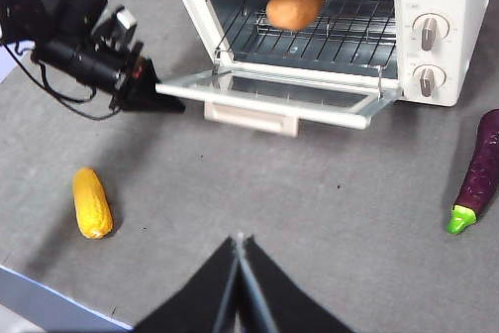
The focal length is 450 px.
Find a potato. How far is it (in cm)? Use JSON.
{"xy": [294, 8], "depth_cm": 56.5}
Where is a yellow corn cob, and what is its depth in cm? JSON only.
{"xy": [93, 203], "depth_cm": 64.3}
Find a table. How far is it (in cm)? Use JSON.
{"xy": [334, 212], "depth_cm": 56.6}
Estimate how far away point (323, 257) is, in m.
0.54
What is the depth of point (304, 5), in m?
0.56
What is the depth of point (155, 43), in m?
0.88
